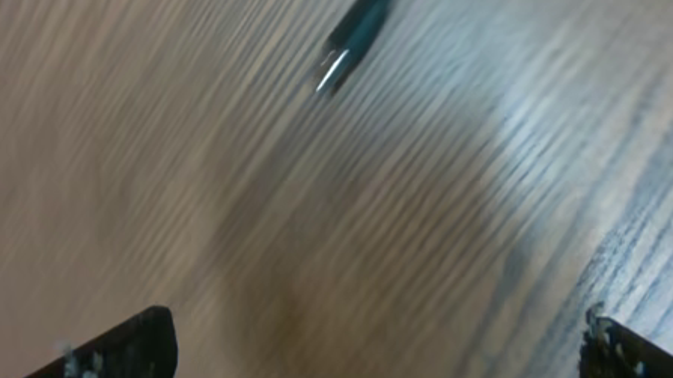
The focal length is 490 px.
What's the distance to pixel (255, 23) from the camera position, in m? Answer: It's roughly 0.191 m from the lens.
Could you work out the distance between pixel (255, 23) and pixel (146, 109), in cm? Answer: It comes to 5.7 cm.
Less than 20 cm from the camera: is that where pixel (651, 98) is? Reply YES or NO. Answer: YES
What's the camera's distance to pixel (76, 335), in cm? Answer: Around 22.3 cm.
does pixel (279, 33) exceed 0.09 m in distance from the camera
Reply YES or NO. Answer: YES
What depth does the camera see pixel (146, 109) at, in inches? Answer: That's 8.1 in.
